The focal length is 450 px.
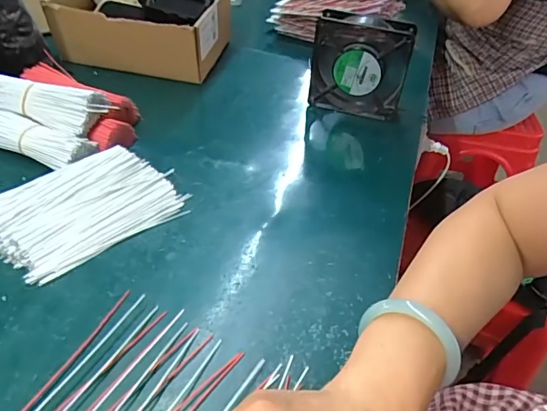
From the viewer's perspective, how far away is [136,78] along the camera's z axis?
625mm

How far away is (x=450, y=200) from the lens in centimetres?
77.5

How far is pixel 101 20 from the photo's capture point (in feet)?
1.811

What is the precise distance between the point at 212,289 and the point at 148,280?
5.5 centimetres

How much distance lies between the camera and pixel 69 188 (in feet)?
1.373

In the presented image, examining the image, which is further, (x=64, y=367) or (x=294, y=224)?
(x=294, y=224)

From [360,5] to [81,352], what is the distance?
2.064 ft

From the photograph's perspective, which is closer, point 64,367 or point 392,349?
point 392,349

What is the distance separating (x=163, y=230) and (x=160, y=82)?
0.281m

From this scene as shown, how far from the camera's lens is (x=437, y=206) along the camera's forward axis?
772 mm

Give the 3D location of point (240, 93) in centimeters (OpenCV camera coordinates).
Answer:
(-4.5, -15.4, 61.6)

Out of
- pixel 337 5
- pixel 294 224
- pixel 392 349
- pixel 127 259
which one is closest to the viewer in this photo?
pixel 392 349

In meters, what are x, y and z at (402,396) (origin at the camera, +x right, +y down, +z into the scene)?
(0.075, 0.110, 0.258)

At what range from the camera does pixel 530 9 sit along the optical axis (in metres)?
0.930

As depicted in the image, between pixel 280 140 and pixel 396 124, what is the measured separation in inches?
6.29

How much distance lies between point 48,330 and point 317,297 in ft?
0.677

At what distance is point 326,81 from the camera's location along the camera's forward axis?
23.05 inches

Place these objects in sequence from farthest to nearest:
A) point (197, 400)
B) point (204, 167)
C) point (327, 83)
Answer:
point (327, 83), point (204, 167), point (197, 400)

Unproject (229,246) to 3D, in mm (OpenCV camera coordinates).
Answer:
(-39, 37, 405)

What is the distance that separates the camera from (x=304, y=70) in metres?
0.665

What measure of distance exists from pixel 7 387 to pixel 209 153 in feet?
0.937

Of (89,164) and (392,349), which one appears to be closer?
(392,349)

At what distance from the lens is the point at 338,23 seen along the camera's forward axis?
0.531 m
